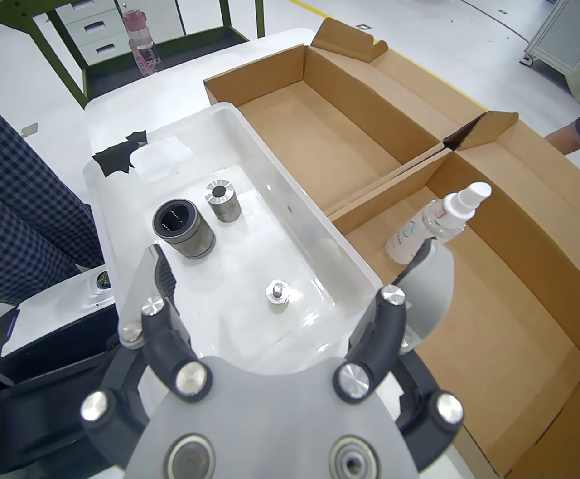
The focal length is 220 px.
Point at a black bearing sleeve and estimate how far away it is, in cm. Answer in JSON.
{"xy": [184, 229], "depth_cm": 23.2}
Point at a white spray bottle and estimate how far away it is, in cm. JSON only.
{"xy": [426, 223], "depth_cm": 19.5}
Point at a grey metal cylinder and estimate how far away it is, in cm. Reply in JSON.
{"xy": [222, 200], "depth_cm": 26.9}
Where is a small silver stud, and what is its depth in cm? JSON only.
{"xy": [278, 292], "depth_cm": 21.9}
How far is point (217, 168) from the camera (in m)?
0.35
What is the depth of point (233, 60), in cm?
49.0
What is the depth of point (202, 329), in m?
0.25
